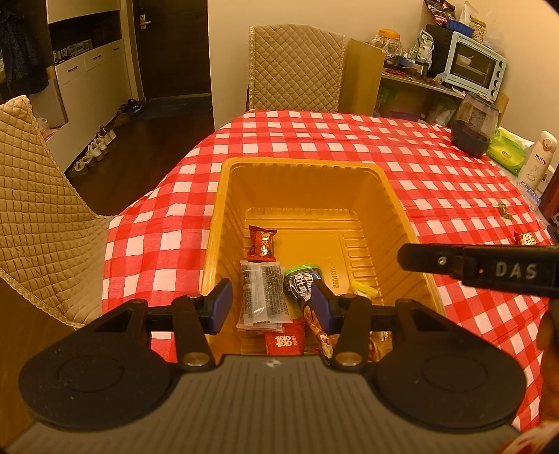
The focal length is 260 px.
- farther from lens, pixel (360,177) or pixel (238,73): Pixel (238,73).
- farther of pixel (140,162) and pixel (443,141): Pixel (140,162).
- pixel (364,280) camera depth: 29cm.
